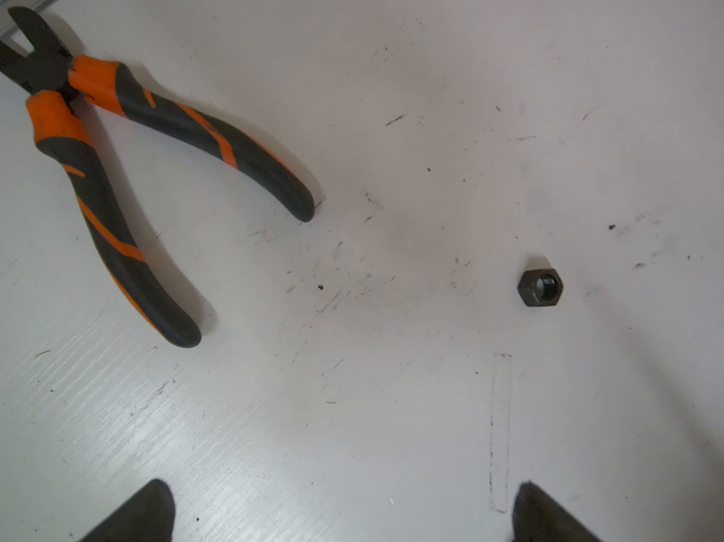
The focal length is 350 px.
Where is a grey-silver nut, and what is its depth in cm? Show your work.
Location: (538, 286)
Endpoints: (518, 289), (562, 286)
Span in the image = sqrt((562 - 518)^2 + (289 - 286)^2) = 44 px
Physical span ≈ 2.4 cm
Depth = focal length * physical span / span in the image = 350 * 2.4 / 44 = 19.1 cm
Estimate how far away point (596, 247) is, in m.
0.219
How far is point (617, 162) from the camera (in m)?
0.222
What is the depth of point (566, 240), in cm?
21.5
